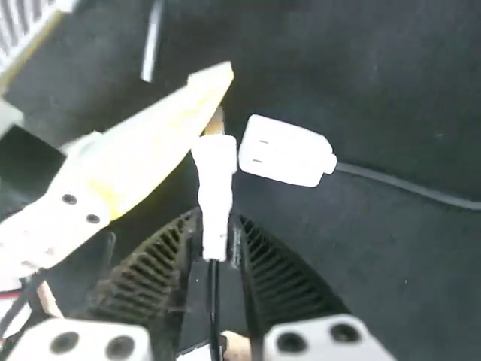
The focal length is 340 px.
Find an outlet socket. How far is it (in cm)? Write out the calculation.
Position in the image: (285, 150)
Edges: (242, 141), (335, 166)
Span in pixels = sqrt((335 - 242)^2 + (166 - 141)^2) = 96 px
True span ≈ 5.6 cm
Distance = focal length * true span / span in pixels = 340 * 5.6 / 96 = 19.8 cm
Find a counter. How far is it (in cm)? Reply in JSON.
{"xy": [391, 74], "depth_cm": 18.8}
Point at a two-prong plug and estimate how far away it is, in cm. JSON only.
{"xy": [214, 176], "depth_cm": 12.6}
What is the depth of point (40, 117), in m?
0.208
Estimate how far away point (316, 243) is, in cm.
23.5
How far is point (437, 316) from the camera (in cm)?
25.5
